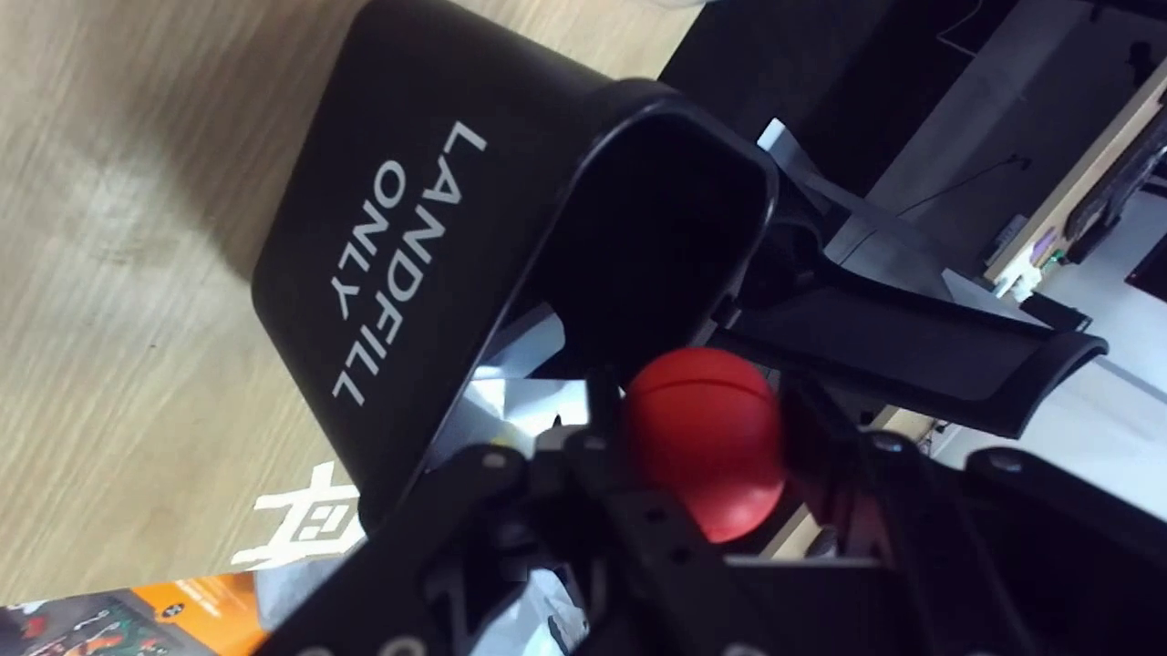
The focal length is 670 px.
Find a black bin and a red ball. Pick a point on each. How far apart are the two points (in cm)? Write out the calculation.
Black bin: pixel (508, 179), depth ≈ 20.2 cm
Red ball: pixel (703, 422), depth ≈ 14.7 cm
Offset across the image ≈ 8.2 cm
Depth offset = 20.2 - 14.7 = 5.5 cm
Distance = sqrt(offset across the image^2 + depth offset^2) = sqrt(8.2^2 + 5.5^2) = 9.9 cm
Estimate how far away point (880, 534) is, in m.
0.099
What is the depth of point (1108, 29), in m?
2.150
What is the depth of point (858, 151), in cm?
240.4
